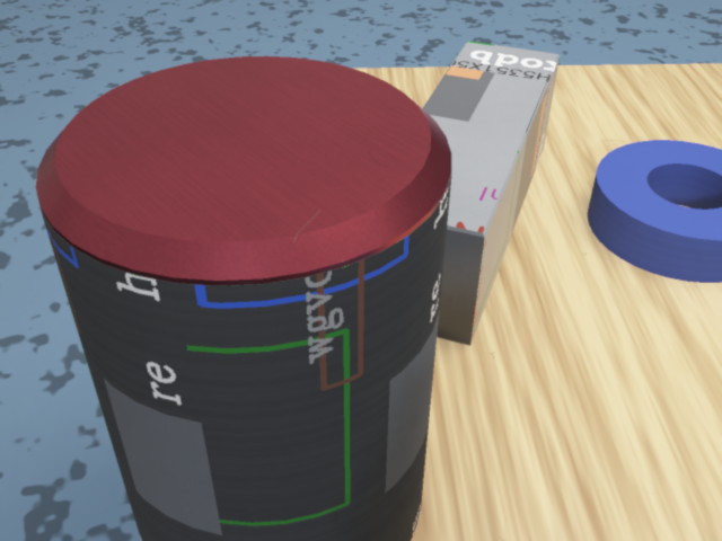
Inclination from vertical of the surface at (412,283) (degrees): 0 degrees
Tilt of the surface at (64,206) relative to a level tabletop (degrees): 45 degrees
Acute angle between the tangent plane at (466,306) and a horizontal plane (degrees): 90 degrees
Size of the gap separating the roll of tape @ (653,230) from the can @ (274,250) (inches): 5 inches
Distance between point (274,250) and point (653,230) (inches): 8 inches
